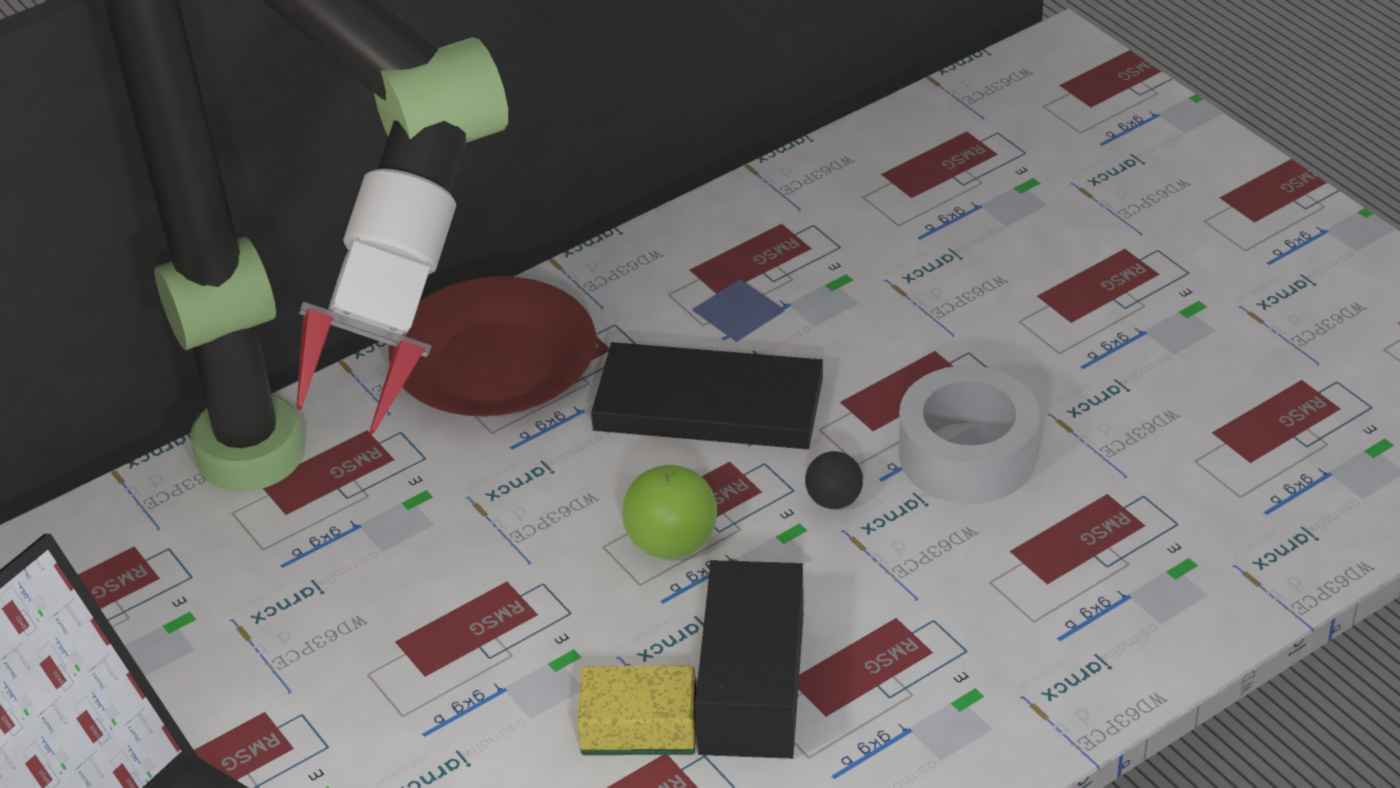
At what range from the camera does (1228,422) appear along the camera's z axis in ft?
7.222

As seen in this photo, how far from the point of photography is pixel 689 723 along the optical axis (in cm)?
194.1

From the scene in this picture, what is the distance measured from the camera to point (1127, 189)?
7.972 ft

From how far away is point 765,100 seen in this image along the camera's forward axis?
2523 mm

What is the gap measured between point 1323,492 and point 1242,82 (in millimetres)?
1836

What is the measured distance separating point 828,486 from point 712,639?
0.206 metres

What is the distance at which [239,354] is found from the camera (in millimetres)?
2111

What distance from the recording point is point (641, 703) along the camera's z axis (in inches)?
76.88

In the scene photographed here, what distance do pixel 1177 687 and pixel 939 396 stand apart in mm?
332

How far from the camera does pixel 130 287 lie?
85.86 inches

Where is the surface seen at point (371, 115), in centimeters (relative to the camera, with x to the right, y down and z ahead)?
(-27.9, -23.6, 223.5)

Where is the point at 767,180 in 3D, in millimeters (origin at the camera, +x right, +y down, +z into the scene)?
(63, -199, 2461)

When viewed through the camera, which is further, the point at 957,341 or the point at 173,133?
the point at 957,341

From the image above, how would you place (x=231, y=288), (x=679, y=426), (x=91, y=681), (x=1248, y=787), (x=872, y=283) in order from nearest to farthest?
(x=91, y=681), (x=231, y=288), (x=679, y=426), (x=872, y=283), (x=1248, y=787)

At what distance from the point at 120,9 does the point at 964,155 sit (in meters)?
0.875

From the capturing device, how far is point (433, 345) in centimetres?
230.1

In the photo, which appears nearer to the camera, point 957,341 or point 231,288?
point 231,288

